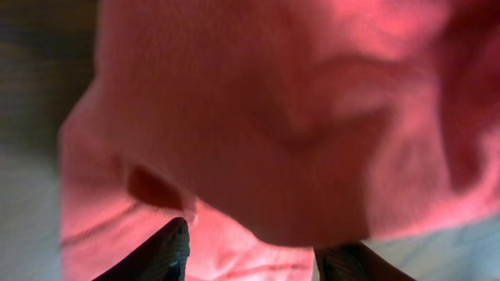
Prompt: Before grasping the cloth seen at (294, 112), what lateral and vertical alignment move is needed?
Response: Move 2.3 cm right and 2.7 cm up to align with the cloth seen at (294, 112).

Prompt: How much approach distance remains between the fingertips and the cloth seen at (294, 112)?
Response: Estimated 5.6 cm.

